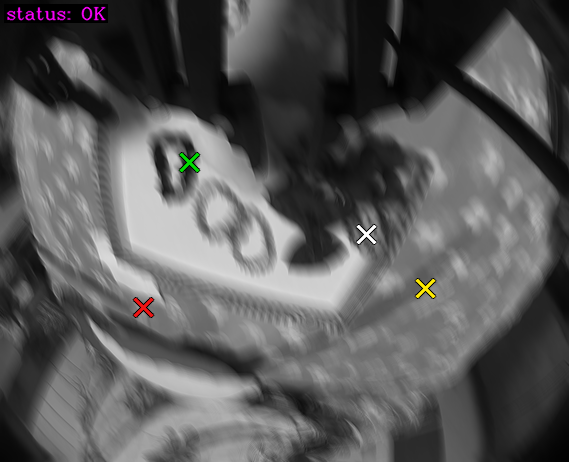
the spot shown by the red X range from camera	36.5 cm
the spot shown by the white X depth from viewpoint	19.5 cm
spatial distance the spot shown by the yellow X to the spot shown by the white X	13.9 cm
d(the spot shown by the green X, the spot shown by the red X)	34.4 cm
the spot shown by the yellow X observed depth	24.0 cm
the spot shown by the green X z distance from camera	19.6 cm
